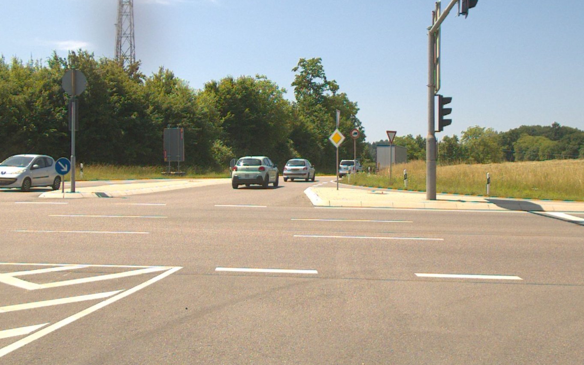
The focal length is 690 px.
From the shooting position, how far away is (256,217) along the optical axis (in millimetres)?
17977

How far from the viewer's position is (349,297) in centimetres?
833

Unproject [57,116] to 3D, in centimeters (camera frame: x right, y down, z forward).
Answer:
(-1906, -512, 5521)

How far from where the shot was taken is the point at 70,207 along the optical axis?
19.9m

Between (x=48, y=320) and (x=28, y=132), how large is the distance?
5002cm

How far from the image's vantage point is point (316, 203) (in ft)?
74.1

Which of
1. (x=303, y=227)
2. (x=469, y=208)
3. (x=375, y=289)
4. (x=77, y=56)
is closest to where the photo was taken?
(x=375, y=289)

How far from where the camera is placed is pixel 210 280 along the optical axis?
919 centimetres

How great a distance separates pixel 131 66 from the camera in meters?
68.7

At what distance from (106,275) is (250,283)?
79.5 inches

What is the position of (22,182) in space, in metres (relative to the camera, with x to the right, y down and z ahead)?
(-10.80, 0.02, 27.22)

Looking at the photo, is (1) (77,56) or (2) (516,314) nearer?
(2) (516,314)

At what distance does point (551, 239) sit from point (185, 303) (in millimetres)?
9534

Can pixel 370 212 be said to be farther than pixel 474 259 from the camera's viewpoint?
Yes

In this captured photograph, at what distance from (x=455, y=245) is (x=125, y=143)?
172 ft

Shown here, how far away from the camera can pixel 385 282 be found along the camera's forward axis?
9.39 meters

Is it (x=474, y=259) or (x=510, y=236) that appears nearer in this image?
(x=474, y=259)

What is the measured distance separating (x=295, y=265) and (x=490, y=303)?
129 inches

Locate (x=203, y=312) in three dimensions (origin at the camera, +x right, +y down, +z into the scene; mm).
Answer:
(-939, 1315, 7318)

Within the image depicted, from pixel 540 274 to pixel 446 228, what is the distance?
621cm

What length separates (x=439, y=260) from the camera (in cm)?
1141

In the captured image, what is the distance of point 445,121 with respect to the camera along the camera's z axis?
921 inches

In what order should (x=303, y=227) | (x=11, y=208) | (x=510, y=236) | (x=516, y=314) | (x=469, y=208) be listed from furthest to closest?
(x=469, y=208), (x=11, y=208), (x=303, y=227), (x=510, y=236), (x=516, y=314)
